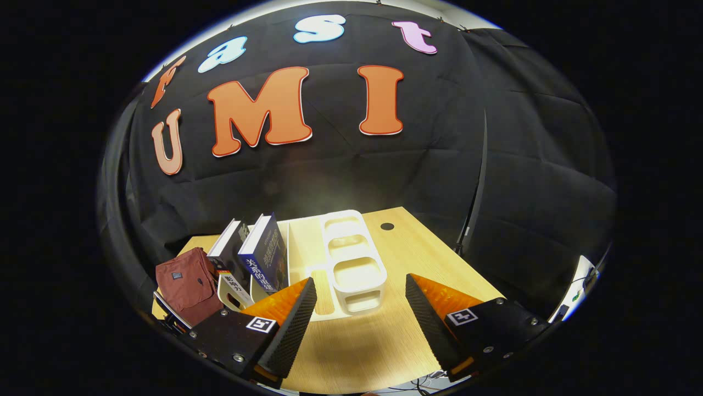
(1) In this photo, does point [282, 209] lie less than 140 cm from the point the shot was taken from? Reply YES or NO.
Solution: YES.
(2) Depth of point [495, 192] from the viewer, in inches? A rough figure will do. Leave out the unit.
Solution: 26
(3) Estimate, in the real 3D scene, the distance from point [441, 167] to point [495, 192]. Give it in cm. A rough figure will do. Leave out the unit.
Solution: 33
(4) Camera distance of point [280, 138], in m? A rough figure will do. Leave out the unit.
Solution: 0.50
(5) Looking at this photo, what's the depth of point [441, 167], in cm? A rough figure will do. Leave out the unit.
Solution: 72
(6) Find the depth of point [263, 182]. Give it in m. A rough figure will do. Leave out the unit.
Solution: 0.58
